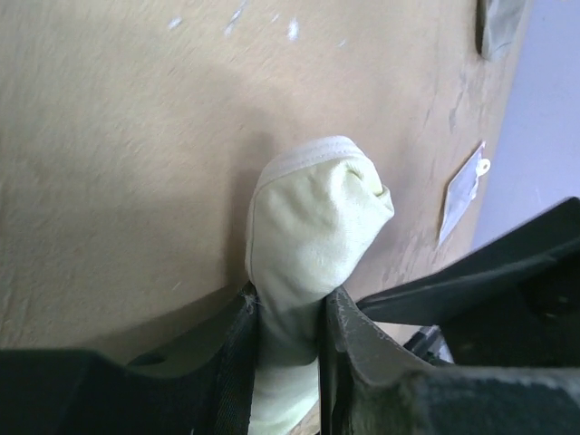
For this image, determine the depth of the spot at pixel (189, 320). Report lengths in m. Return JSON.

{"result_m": 0.137}

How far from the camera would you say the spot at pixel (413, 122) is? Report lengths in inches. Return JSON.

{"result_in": 10.8}

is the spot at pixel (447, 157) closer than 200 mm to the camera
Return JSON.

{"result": false}

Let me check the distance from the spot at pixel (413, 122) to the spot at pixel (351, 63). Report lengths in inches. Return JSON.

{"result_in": 4.3}

